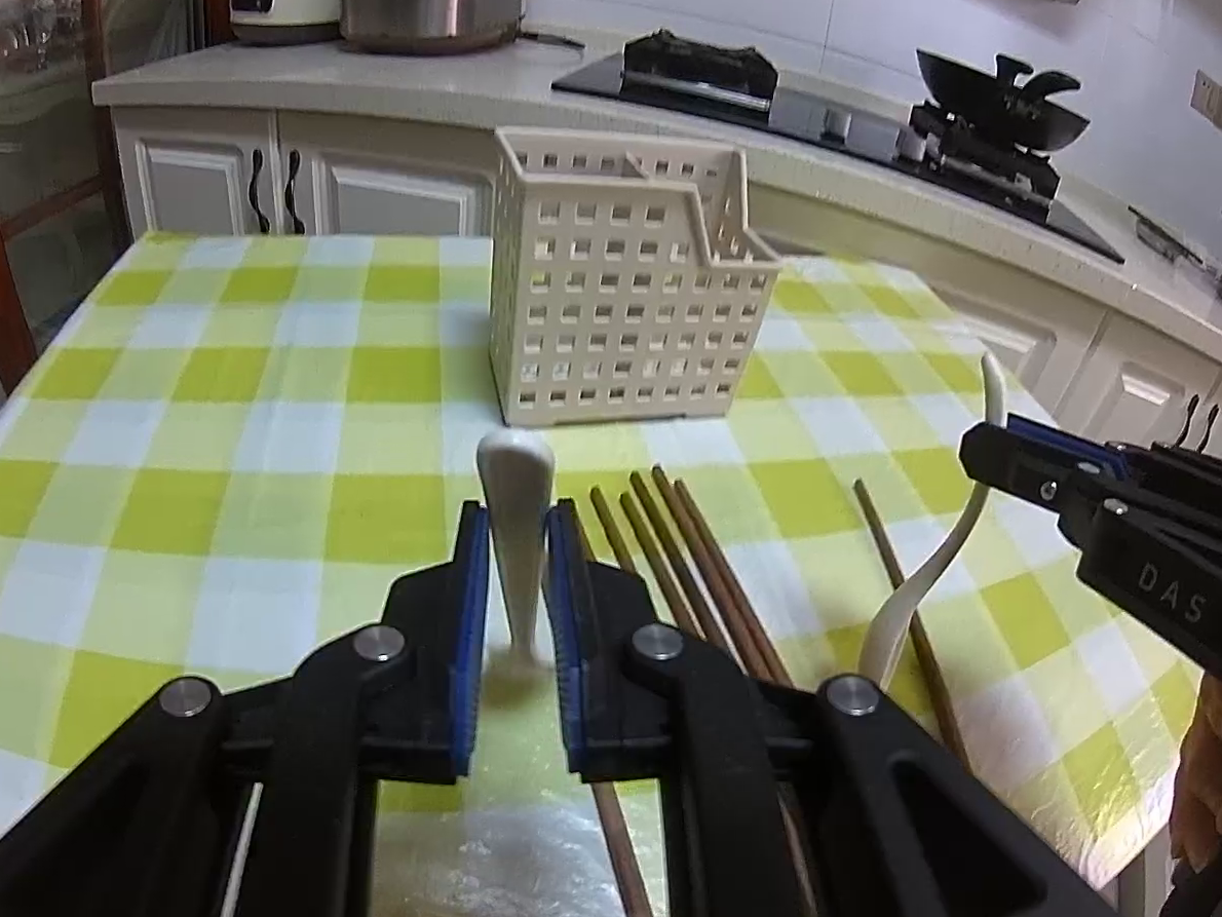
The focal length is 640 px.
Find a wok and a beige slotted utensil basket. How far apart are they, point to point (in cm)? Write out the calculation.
Wok: pixel (1005, 98), depth ~ 59.5 cm
Beige slotted utensil basket: pixel (625, 288), depth ~ 30.5 cm
Offset across the image ~ 66.6 cm
Depth offset = 59.5 - 30.5 = 29.0 cm
Total distance = sqrt(offset across the image**2 + depth offset**2) = sqrt(66.6**2 + 29.0**2) = 72.6 cm
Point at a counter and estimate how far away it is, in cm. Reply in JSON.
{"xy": [317, 77], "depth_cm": 72.7}
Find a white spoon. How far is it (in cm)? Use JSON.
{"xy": [518, 513], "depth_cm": 12.9}
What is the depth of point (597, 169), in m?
0.345
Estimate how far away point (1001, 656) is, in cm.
23.1
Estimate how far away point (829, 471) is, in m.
0.343
